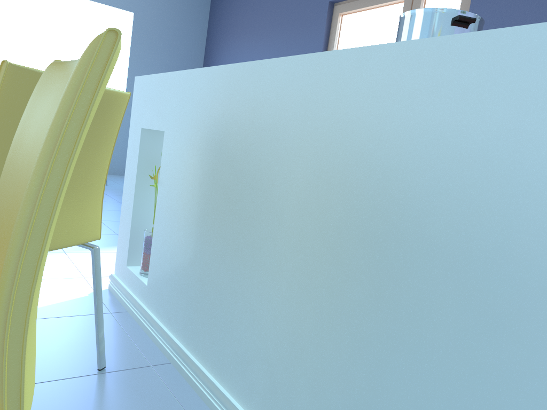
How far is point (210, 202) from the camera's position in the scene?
3.87ft

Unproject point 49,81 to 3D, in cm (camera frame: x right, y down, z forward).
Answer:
(-30, -16, 63)

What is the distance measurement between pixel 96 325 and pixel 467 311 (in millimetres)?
922

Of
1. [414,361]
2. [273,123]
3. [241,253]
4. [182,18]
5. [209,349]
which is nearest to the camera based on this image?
[414,361]

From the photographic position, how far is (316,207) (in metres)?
0.84

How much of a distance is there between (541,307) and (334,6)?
4.22 m

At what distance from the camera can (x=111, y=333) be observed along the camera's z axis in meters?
1.42

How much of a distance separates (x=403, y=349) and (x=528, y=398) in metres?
0.18

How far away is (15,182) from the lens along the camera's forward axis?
0.60 m

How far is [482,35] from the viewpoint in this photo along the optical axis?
1.95 ft

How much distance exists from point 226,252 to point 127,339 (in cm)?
53

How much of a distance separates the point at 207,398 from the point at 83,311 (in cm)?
66

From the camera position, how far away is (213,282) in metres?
1.15

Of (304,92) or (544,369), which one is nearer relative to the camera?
(544,369)

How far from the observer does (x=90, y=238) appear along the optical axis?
1130 millimetres

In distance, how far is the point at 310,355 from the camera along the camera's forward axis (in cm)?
84

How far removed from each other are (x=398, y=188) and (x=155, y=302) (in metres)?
0.98

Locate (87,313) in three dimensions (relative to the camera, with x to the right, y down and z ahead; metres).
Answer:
(-0.61, 0.35, 1.55)

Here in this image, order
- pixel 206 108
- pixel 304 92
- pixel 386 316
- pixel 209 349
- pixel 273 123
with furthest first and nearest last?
pixel 206 108
pixel 209 349
pixel 273 123
pixel 304 92
pixel 386 316

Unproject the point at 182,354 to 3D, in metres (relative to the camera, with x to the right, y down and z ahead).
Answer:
(-0.24, 0.39, 1.24)

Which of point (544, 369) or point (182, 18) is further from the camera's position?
point (182, 18)

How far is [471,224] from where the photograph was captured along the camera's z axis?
594 mm

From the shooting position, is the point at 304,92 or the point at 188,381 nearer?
the point at 304,92
